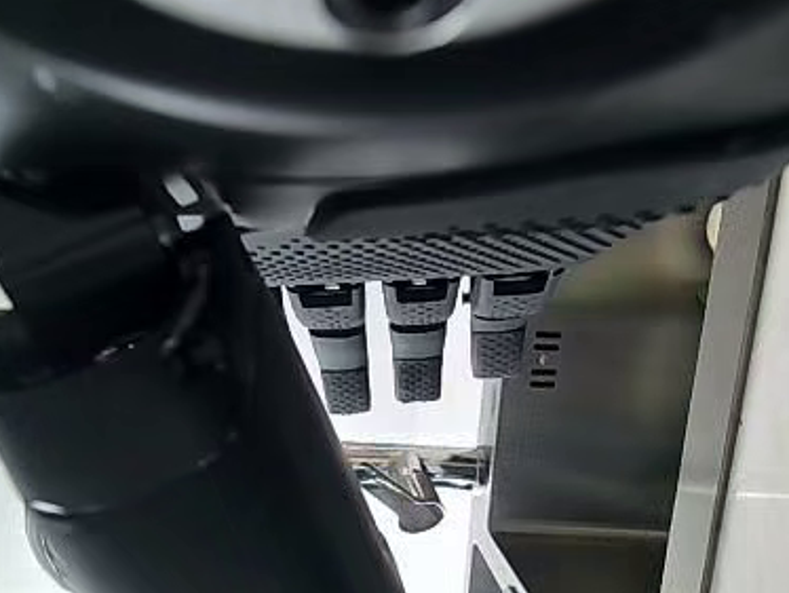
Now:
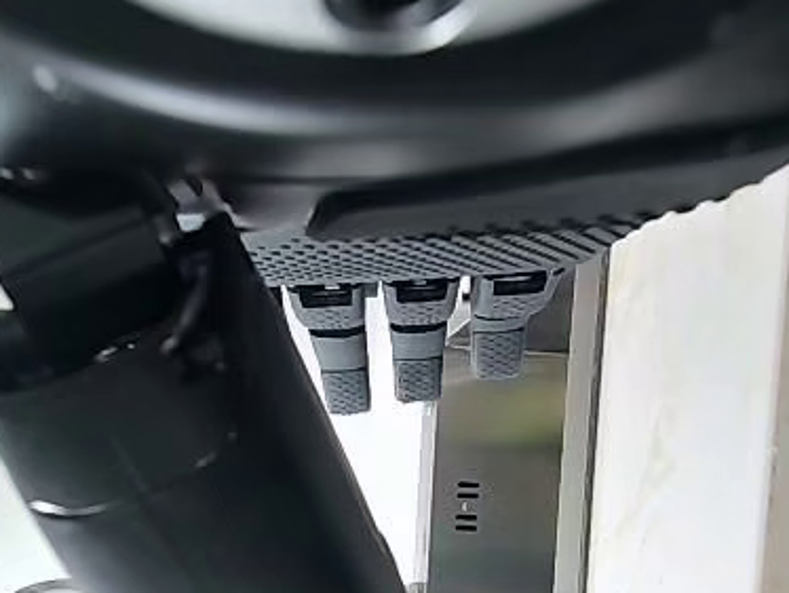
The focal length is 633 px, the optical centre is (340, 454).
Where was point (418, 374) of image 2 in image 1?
on the gripper
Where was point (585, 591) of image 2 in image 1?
[739, 405]
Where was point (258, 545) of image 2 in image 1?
on the gripper
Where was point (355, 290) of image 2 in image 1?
on the gripper
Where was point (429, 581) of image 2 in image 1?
[501, 442]
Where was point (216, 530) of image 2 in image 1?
on the gripper
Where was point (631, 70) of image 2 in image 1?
on the gripper
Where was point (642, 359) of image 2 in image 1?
out of view
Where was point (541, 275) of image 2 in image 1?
on the gripper
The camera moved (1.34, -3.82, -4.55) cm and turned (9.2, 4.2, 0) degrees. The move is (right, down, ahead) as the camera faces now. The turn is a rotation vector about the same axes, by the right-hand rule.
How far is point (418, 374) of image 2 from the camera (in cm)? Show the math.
Match in image 1: it moves with the camera, so can't triangulate
Depth by eye ≈ 17.1 cm
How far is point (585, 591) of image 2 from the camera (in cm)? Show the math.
Match in image 1: (739, 405)
Lens distortion: small
With the camera's turn undone = (739, 405) rotated by (-9.2, -4.2, 0) degrees = (677, 507)
Shift in x = 677 − 585 = 92 px
Pixels from centre = 677 − 340 = 337 px
Depth = (focal length × move right − pixels from centre × move ahead) ÷ shift = (633 × 1.34 − 337 × (-4.55)) ÷ 92 = (848.22 − (-1533.35)) ÷ 92 = 2381.57 ÷ 92 = 25.9 cm
